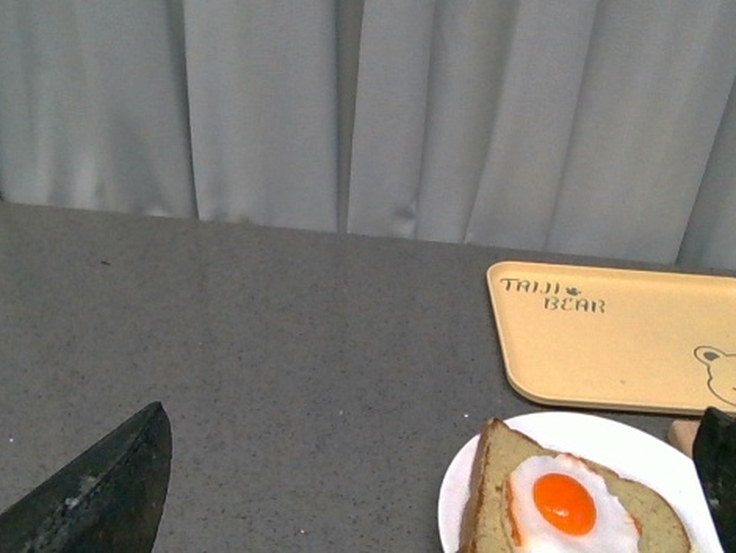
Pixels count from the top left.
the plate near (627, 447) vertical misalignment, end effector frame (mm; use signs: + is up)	-247
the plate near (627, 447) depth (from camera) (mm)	455
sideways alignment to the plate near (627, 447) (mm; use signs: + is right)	178
